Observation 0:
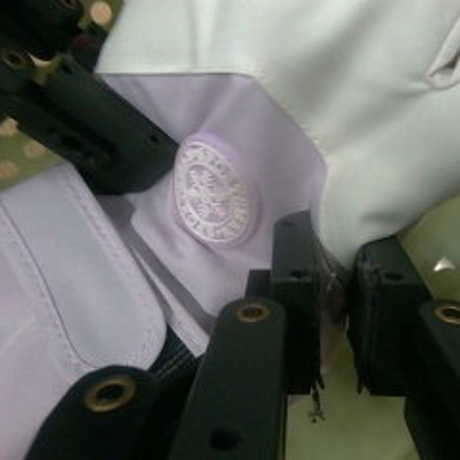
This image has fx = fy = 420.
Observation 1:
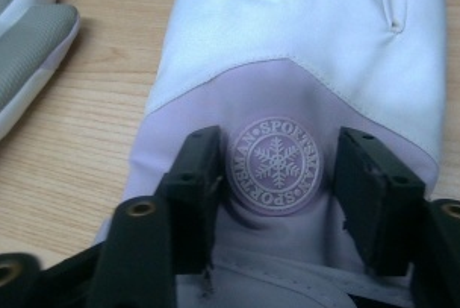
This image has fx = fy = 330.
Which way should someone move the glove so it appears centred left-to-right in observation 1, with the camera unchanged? right
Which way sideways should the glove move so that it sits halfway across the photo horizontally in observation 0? left
